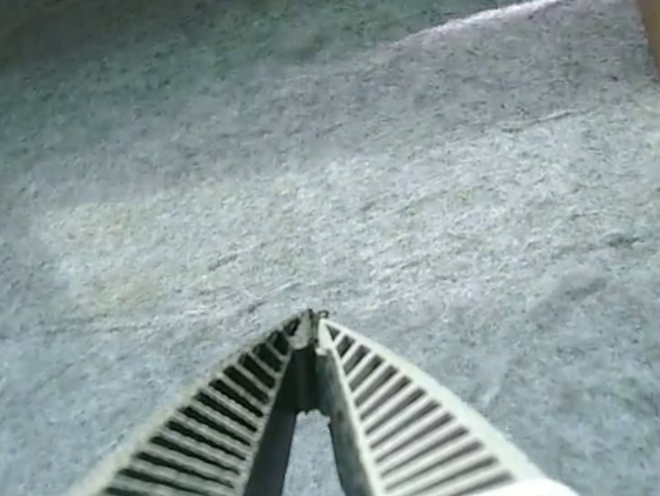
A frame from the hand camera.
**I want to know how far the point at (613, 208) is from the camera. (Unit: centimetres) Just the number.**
21.3

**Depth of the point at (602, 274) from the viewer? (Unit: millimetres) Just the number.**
200

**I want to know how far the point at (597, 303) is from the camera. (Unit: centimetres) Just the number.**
19.5

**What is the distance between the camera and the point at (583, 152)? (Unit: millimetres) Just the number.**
230

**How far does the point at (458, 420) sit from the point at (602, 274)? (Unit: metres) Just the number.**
0.126

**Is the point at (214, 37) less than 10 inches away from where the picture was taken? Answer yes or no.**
No.

